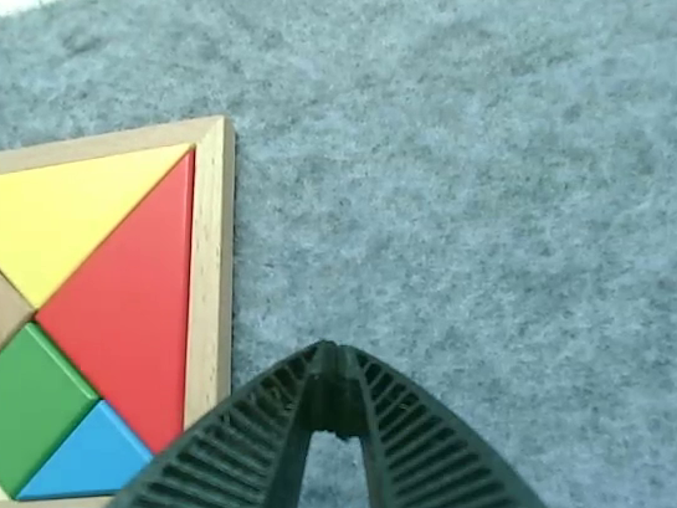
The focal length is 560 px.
Roughly how much farther back than the point at (619, 352) is the point at (328, 266)? About 2.6 centimetres
Can you tell how far the point at (655, 144) is from the camera? About 15.3 centimetres
Quick one: the point at (463, 77) or the point at (211, 449), which is farther out from the camera? The point at (463, 77)
How far back from the lens is the point at (468, 381)? About 14.7 centimetres
If you measured straight from the point at (463, 77) to the tray near (215, 263) with a ruler, what would you get? About 9.6 centimetres
What's the 3D distance the point at (468, 381) to the point at (211, 449)? About 7.6 centimetres
How much distance separates the camera from the tray near (215, 263)? About 16.6 centimetres
